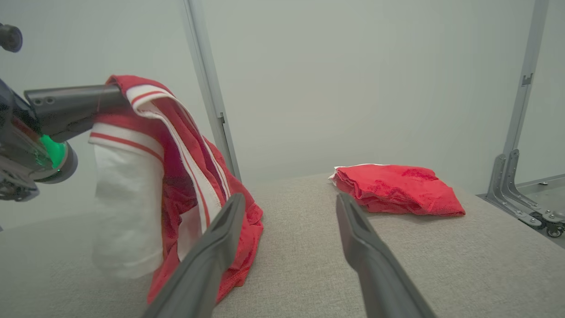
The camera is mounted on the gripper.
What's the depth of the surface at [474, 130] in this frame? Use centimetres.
77.3 centimetres
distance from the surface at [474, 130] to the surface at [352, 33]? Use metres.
0.537 metres
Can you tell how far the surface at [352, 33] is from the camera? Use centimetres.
68.9 centimetres
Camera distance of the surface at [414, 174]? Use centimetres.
38.1 centimetres
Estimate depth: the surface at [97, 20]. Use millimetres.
660 millimetres
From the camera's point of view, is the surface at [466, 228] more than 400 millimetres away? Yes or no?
no
